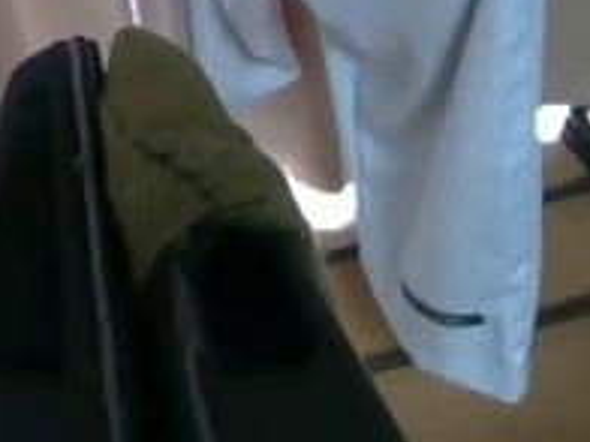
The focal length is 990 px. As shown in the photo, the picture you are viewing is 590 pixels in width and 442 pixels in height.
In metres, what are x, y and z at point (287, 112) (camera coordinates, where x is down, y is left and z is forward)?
(-0.131, 0.012, 1.207)

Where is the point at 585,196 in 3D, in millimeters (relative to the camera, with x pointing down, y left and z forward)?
(-36, -356, 1391)

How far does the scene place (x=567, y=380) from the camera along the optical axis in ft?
4.080

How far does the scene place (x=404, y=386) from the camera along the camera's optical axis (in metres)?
1.239

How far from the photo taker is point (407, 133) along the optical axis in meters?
0.868

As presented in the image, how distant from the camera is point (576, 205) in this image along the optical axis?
4.529 ft

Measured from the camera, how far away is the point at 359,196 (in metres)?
1.006

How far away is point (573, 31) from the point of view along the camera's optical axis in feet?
4.197

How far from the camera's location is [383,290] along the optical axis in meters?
1.027

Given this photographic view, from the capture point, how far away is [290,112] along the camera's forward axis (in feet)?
3.962

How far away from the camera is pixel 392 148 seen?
0.916m

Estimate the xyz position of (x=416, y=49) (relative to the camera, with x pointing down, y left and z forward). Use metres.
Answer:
(-0.125, -0.084, 0.744)
